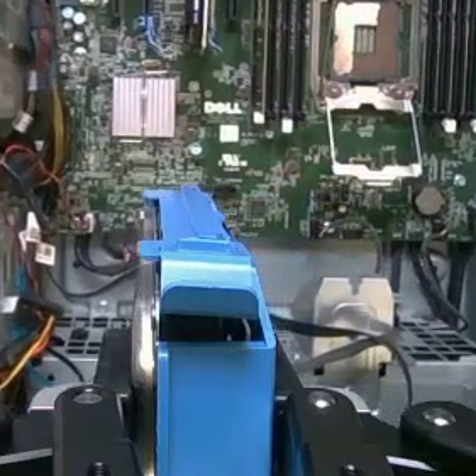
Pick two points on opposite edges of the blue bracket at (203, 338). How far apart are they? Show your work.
True size ≈ 2.1 cm
Edges: (158, 342), (273, 334)
Apparent size = √((273 - 158)² + (342 - 334)²) = 115 px
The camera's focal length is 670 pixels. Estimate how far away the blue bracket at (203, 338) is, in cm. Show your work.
Distance = focal length × true size / apparent size = 670 × 2.1 / 115 = 12.2 cm
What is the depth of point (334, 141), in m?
0.481
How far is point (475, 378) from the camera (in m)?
0.407
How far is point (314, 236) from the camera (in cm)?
48.6
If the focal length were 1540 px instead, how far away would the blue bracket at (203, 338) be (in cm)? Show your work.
Distance = focal length × true size / apparent size = 1540 × 2.1 / 115 = 28.1 cm
